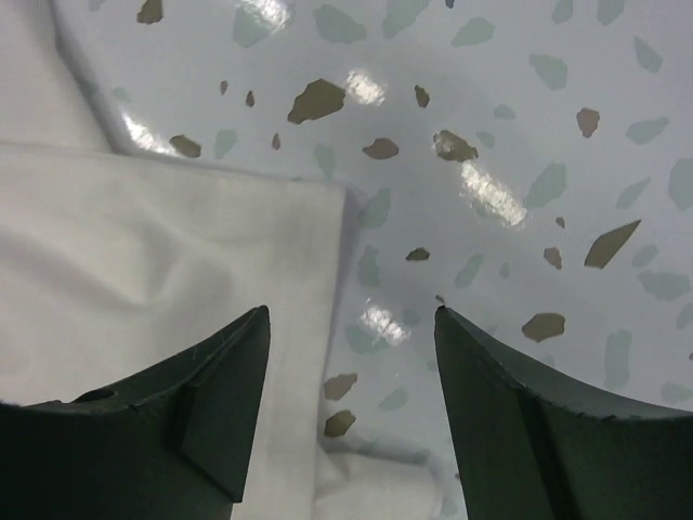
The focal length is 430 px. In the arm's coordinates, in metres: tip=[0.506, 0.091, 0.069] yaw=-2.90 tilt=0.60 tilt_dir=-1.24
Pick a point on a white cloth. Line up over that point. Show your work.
White cloth: at (131, 257)
Going straight down, the gripper lands at: (358, 277)
Offset right in the picture ≈ -0.108 m
Offset up in the picture ≈ 0.007 m
Picture right, in the arm's axes = (cos(yaw), sin(yaw)) = (cos(-2.90), sin(-2.90)) = (-0.971, -0.239)
Picture up, in the arm's axes = (-sin(yaw), cos(yaw)) = (0.239, -0.971)
Move = offset right × picture right + offset up × picture up = -0.108 × (-0.971, -0.239) + 0.007 × (0.239, -0.971) = (0.107, 0.019) m
Target = tip + move = (0.506, 0.091) + (0.107, 0.019) = (0.613, 0.110) m
Distance to move = √(0.107² + 0.019²) = 0.109 m
Lined up already (within 0.02 m)? 0.109 ≥ 0.02, so no
